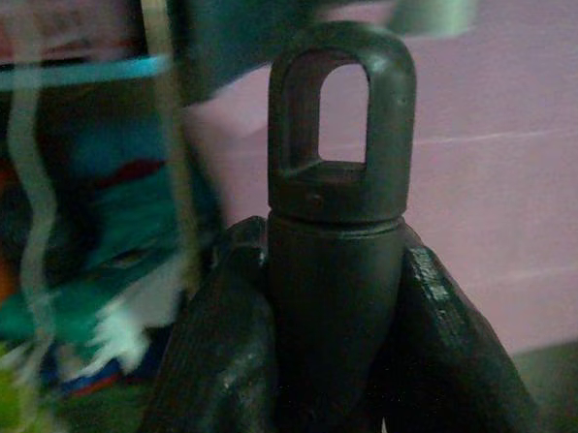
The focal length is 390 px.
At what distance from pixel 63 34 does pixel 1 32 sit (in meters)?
0.07

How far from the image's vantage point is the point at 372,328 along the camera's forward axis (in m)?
0.06

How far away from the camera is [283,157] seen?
64 mm

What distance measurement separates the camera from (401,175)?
0.06 metres

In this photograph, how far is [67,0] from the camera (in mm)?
461

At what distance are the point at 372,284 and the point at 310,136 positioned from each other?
0.03 metres

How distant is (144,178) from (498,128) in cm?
66.2

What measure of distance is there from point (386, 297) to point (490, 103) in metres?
0.38

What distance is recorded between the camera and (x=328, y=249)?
0.194 ft

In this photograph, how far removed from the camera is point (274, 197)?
6.4 cm

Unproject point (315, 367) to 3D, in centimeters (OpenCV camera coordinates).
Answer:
(0.4, 2.5, 6.6)

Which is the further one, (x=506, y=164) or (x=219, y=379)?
(x=506, y=164)

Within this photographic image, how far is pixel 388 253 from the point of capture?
61 mm

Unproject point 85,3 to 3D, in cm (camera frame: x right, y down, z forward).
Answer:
(-24.8, -26.1, 47.0)

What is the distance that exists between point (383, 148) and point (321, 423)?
4.8 cm

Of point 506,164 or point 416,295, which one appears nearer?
point 416,295

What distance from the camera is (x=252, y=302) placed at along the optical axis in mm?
62

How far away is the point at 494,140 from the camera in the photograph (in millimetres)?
397

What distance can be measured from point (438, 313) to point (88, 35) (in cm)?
56.4

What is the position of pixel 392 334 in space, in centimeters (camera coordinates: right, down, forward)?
(1.8, 2.0, 6.8)
